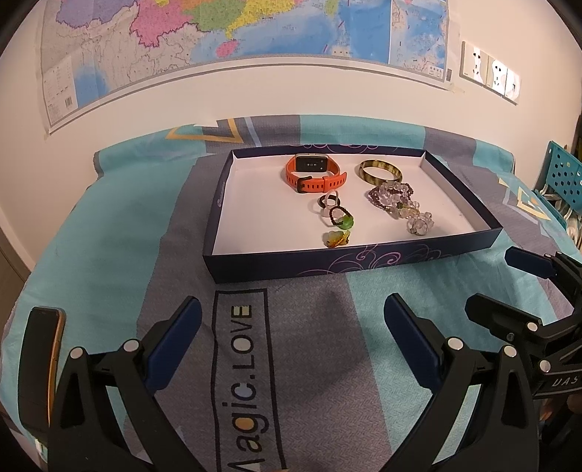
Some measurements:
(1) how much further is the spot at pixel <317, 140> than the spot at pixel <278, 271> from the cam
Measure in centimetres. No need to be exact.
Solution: by 21 cm
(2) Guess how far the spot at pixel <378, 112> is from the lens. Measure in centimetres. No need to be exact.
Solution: It's roughly 36 cm from the lens.
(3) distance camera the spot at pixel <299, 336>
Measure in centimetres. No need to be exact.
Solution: The camera is 14 cm from the spot at pixel <299, 336>.
